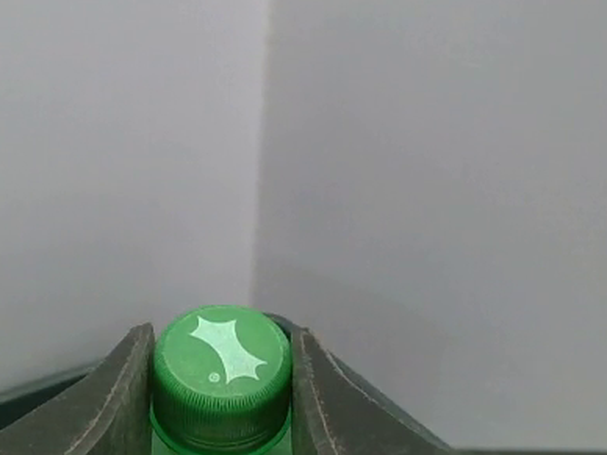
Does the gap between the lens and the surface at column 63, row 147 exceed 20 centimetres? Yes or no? yes
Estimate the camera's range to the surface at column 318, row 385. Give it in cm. approx. 10.3 centimetres
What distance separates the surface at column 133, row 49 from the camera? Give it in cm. approx. 44.6 centimetres
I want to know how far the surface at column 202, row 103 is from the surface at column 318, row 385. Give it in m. approx. 0.458 metres
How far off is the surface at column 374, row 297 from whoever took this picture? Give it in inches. approx. 24.8 inches
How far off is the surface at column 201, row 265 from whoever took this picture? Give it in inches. approx. 23.5 inches
